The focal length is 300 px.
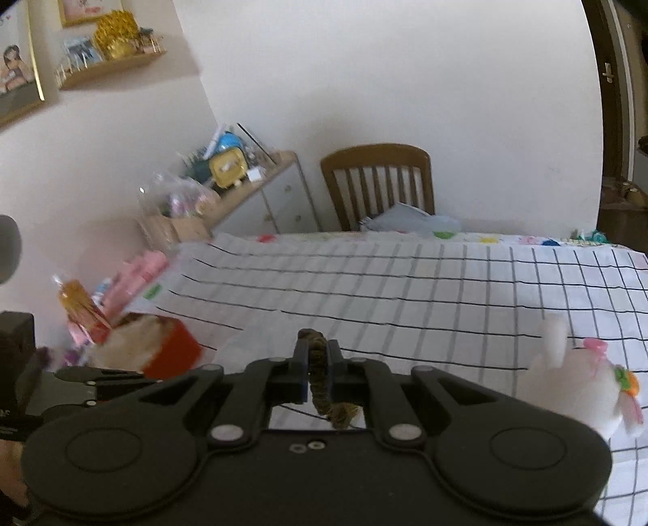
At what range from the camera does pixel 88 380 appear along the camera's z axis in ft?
0.60

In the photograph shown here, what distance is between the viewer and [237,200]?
932 millimetres

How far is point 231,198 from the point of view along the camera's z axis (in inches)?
38.22

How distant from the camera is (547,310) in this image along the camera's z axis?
0.29 metres

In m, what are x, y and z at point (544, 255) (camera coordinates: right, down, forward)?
(0.341, -0.031, 0.361)

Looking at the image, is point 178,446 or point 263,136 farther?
point 263,136

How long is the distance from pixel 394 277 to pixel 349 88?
87.0 centimetres

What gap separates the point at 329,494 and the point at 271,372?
5.6cm

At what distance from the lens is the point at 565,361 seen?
8.91 inches

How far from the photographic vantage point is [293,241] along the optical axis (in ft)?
2.04

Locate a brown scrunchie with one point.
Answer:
[319,380]

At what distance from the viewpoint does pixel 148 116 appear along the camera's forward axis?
3.001 ft

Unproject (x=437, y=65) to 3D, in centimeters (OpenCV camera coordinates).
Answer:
(40.5, -71.4, 78.2)

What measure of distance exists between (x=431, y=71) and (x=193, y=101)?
0.99 meters

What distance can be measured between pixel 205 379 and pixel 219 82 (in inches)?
55.82

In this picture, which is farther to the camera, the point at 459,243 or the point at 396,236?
the point at 396,236

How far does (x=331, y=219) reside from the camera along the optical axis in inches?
53.49
